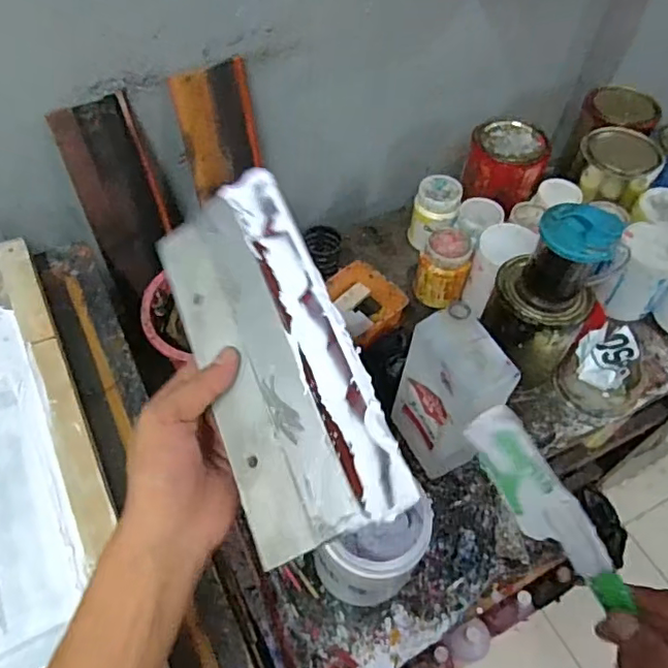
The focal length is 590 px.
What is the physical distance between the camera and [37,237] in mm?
750

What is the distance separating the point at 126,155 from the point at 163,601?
542 mm

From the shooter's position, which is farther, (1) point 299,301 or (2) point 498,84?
(2) point 498,84

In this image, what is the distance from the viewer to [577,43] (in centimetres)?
100.1

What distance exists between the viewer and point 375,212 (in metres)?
1.055

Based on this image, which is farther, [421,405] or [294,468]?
[421,405]

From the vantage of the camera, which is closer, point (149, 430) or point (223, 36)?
point (149, 430)

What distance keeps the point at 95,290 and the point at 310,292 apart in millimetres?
351

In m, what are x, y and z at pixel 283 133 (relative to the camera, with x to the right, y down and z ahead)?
(-0.071, -0.278, 0.820)

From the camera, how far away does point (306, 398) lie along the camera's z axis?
0.348 metres

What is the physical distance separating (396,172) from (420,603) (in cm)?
68.7

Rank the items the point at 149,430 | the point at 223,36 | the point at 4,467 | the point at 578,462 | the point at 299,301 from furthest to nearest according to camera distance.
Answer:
the point at 578,462 > the point at 223,36 > the point at 4,467 > the point at 299,301 > the point at 149,430

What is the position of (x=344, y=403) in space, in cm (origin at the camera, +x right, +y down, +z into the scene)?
(0.6, 4.0, 34.2)

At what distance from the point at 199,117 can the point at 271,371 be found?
0.467m

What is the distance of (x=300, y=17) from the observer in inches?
28.27

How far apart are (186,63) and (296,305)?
461 mm

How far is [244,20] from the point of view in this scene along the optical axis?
0.690m

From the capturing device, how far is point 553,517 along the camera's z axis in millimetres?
353

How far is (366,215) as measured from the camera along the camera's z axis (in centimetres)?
104.5

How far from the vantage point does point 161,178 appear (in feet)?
2.410

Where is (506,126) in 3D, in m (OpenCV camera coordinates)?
(0.247, -0.298, 0.860)

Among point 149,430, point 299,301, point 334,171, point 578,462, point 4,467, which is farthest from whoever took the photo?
point 578,462

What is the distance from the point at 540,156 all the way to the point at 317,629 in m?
0.671
